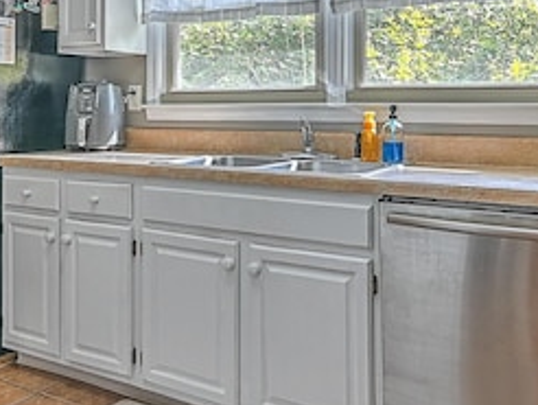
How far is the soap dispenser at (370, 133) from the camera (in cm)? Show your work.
Edges: (369, 110), (370, 162)
Real size ≈ 19.0 cm
Apparent size = √((370 - 369)² + (162 - 110)²) = 52 px
Focal length ≈ 690 px
Depth = focal length × real size / apparent size = 690 × 19.0 / 52 = 252.1 cm
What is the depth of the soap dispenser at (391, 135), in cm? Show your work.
Edges: (393, 104), (393, 165)
Real size ≈ 21.7 cm
Apparent size = 165 - 104 = 61 px
Depth = focal length × real size / apparent size = 690 × 21.7 / 61 = 245.5 cm
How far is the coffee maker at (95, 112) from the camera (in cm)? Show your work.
Edges: (95, 82), (95, 150)
Real size ≈ 30.7 cm
Apparent size = 150 - 82 = 68 px
Depth = focal length × real size / apparent size = 690 × 30.7 / 68 = 311.5 cm
